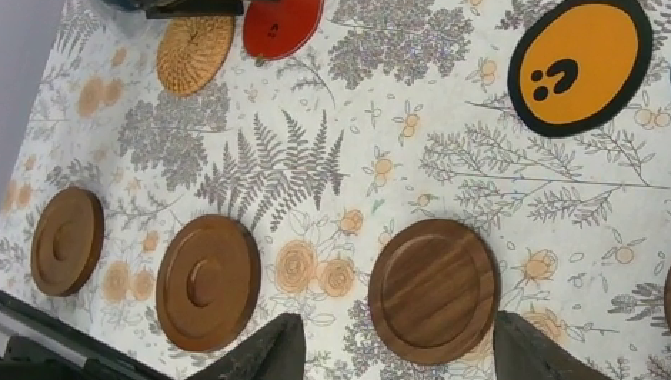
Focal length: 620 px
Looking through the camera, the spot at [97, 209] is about 62.3 cm away.
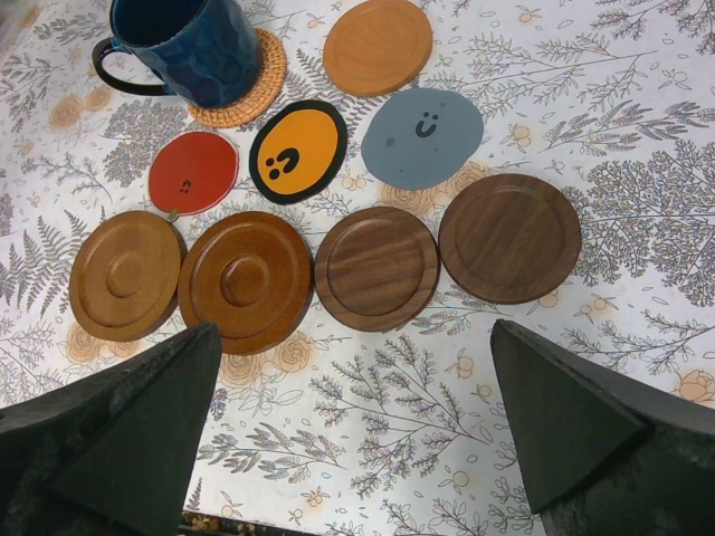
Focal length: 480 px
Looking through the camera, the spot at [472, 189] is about 33.4 cm away.
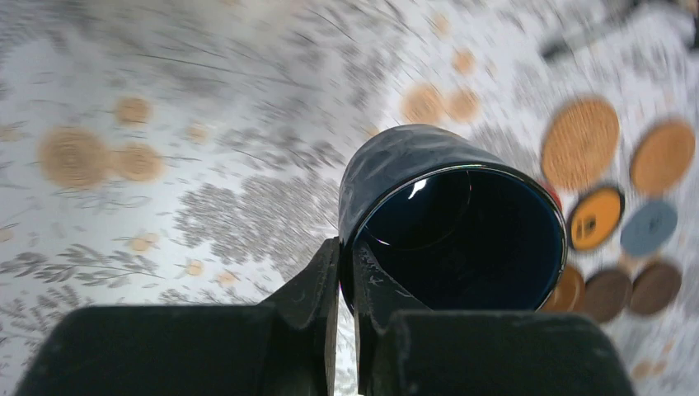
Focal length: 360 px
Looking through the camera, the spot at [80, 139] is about 25.5 cm away.
